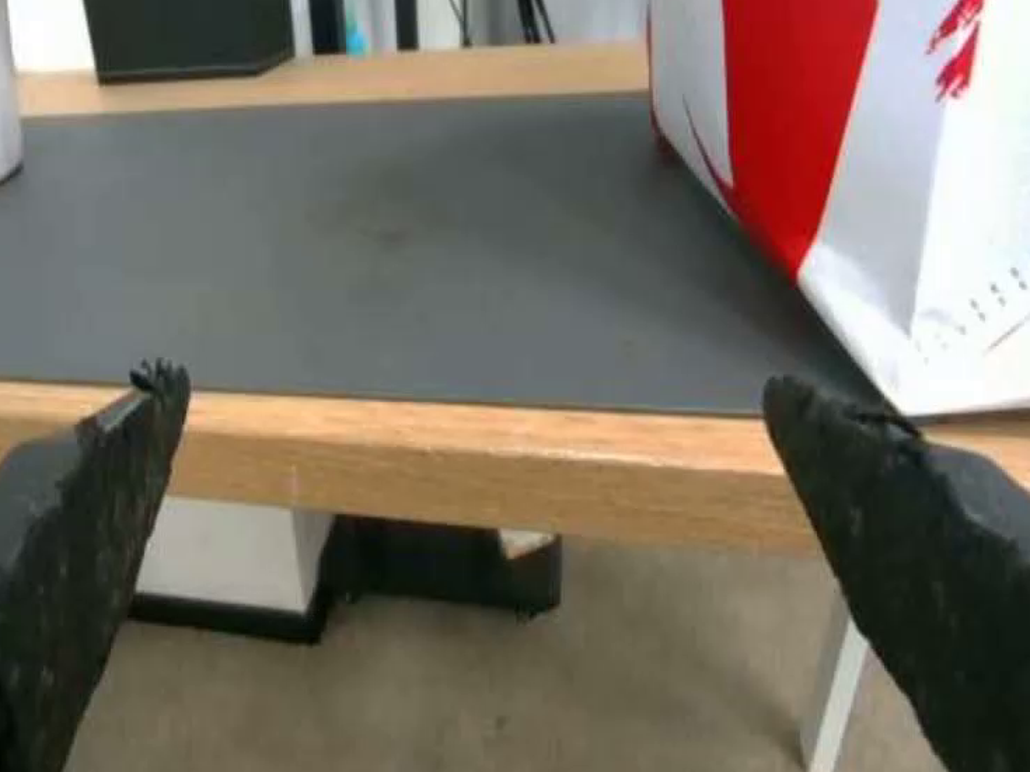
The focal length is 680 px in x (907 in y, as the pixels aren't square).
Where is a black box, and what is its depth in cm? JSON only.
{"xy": [205, 14], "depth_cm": 73.6}
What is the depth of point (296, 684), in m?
1.229
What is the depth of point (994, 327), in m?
0.186
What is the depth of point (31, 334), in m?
0.296
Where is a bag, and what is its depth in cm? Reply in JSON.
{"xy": [869, 49], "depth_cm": 18.5}
